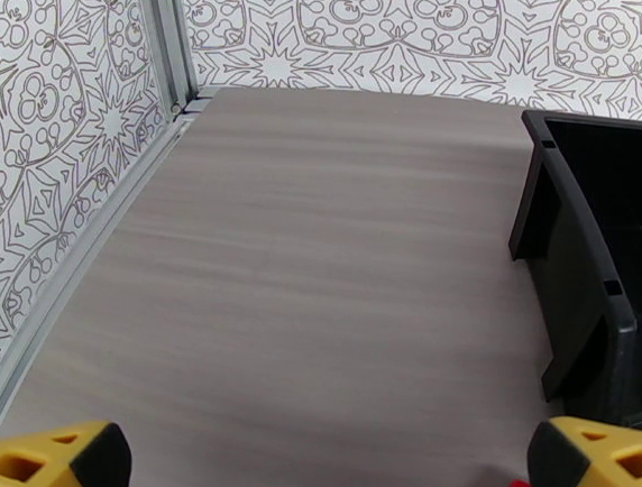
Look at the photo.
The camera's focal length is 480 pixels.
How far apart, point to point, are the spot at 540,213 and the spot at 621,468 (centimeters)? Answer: 19.6cm
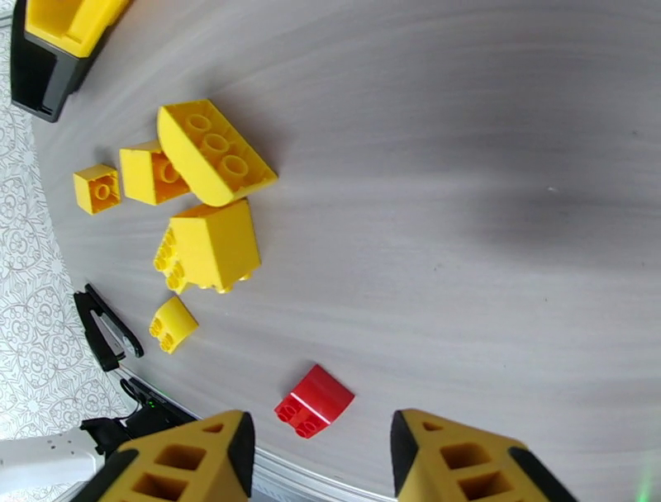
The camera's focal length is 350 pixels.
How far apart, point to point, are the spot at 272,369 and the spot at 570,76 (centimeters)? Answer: 23.8cm
